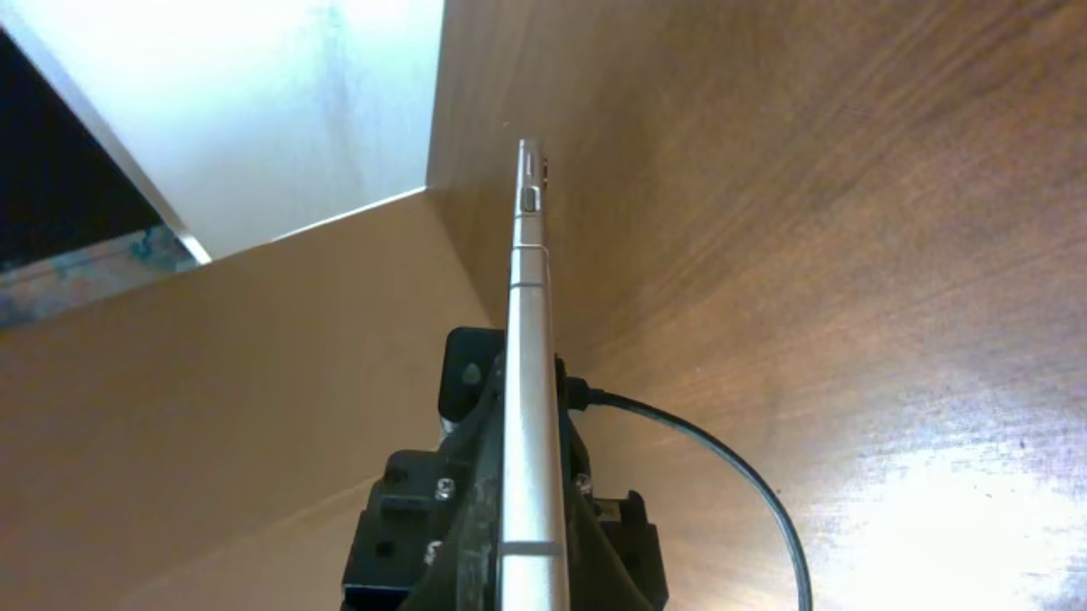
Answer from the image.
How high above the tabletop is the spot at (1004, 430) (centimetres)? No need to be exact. The spot at (1004, 430) is 0 cm above the tabletop.
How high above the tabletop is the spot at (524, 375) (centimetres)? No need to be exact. The spot at (524, 375) is 22 cm above the tabletop.
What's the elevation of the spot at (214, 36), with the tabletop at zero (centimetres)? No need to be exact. The spot at (214, 36) is 24 cm above the tabletop.
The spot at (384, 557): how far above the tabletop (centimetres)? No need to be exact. Measured up from the tabletop, the spot at (384, 557) is at 25 cm.
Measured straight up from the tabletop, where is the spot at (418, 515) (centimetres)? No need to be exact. Measured up from the tabletop, the spot at (418, 515) is at 24 cm.
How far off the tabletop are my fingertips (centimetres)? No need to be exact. The fingertips are 22 cm off the tabletop.
